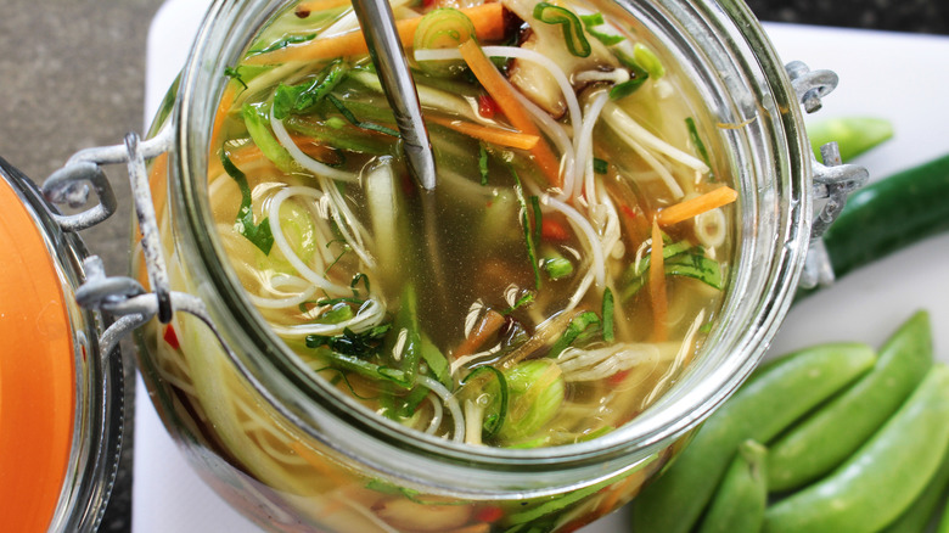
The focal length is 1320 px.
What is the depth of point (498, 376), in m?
0.215
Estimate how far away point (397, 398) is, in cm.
21.5
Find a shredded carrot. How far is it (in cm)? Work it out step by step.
Location: (511, 107)
Opposite edges: (466, 41), (561, 184)
Apparent size = √((561 − 466)² + (184 − 41)²) = 172 px
True size ≈ 3.1 cm
Depth = focal length × true size ÷ apparent size = 1320 × 3.1 ÷ 172 = 23.8 cm
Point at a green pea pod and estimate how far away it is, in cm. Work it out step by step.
Location: (853, 410)
Opposite edges: (770, 489), (931, 335)
Apparent size = √((931 − 770)² + (489 − 335)²) = 223 px
True size ≈ 5.0 cm
Depth = focal length × true size ÷ apparent size = 1320 × 5.0 ÷ 223 = 29.6 cm
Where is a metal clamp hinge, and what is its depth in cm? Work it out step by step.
Location: (824, 175)
Opposite edges: (816, 71), (826, 285)
Apparent size = √((826 − 816)² + (285 − 71)²) = 214 px
True size ≈ 3.9 cm
Depth = focal length × true size ÷ apparent size = 1320 × 3.9 ÷ 214 = 24.1 cm
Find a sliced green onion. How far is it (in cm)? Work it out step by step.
Location: (247, 209)
Opposite edges: (223, 150), (267, 254)
Apparent size = √((267 − 223)² + (254 − 150)²) = 113 px
True size ≈ 1.9 cm
Depth = focal length × true size ÷ apparent size = 1320 × 1.9 ÷ 113 = 22.2 cm
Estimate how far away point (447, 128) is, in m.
0.237
